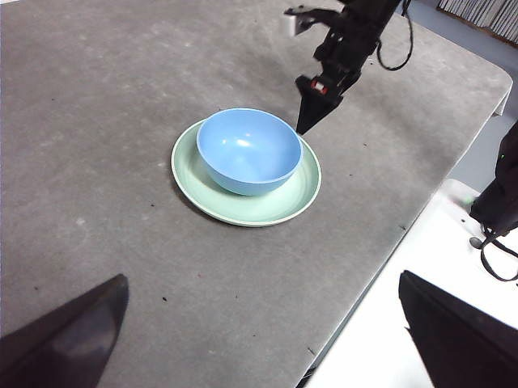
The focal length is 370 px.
(1) What's the distance from my viewpoint to the bowl seen at (248,150)?
A: 52.7 centimetres
B: 92.2 centimetres
Solution: A
(2) Estimate how far the plate seen at (244,208) sits to the left or right of the gripper tips.
A: 2.8 centimetres left
B: 2.8 centimetres right
Solution: A
(3) How far forward along the gripper's pointing direction does the plate seen at (244,208) sit relative to the gripper's fingertips?
A: 11.0 centimetres
B: 18.8 centimetres
C: 55.5 centimetres
D: 32.3 centimetres
Solution: D
(4) Which way must you shift to be aligned with the bowl seen at (248,150): left or right?
A: right
B: left
Solution: B
